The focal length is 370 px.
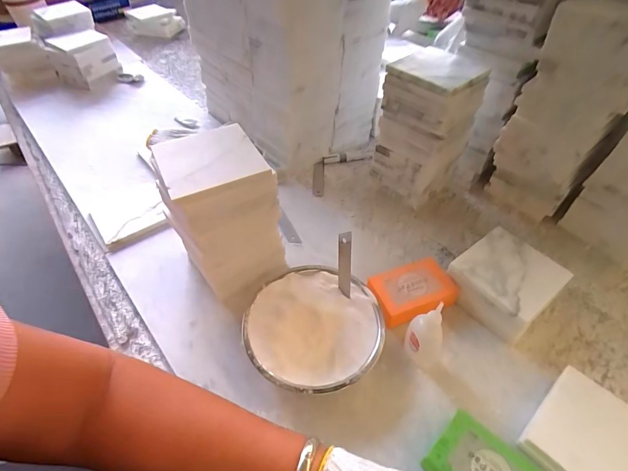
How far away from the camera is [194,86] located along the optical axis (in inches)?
35.06

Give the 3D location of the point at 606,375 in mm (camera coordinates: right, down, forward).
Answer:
(325, 156, 408)

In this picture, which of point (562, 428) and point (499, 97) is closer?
point (562, 428)

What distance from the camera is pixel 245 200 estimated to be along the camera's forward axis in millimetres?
383

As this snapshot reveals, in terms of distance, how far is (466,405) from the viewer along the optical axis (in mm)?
378

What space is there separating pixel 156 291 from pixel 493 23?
56.8cm

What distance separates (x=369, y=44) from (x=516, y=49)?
21.7cm

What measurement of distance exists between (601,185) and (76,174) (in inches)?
32.71

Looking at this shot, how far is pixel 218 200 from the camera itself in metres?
0.361

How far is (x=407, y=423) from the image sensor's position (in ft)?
1.207

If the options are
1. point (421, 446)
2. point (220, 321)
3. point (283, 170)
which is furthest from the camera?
point (283, 170)

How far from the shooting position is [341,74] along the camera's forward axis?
594mm

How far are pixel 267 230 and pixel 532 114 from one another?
14.75 inches

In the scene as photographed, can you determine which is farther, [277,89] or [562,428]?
[277,89]

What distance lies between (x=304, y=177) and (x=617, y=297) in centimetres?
48.2

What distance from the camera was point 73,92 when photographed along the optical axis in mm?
840

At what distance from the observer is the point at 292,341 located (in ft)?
1.296

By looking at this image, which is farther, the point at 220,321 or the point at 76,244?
the point at 76,244

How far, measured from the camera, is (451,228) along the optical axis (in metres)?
0.561

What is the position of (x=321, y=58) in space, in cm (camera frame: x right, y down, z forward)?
(1.0, -25.7, 53.4)

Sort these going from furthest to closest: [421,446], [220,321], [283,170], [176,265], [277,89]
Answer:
[283,170]
[277,89]
[176,265]
[220,321]
[421,446]

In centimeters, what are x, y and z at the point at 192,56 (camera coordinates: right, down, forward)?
(-33.2, -48.8, 100.3)

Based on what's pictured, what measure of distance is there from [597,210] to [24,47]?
46.17 inches
